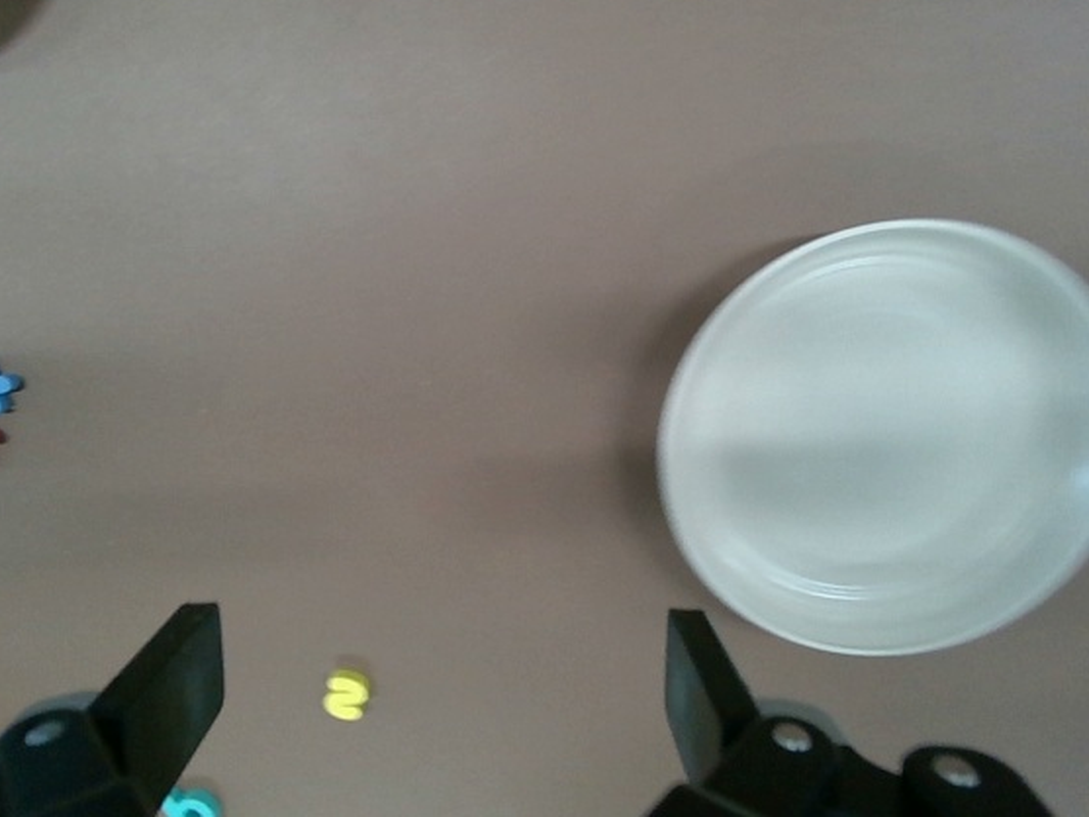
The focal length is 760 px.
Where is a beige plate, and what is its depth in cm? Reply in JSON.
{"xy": [892, 435], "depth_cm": 34.7}
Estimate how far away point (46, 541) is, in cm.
39.7
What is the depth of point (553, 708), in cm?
39.5
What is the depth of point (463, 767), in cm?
40.6
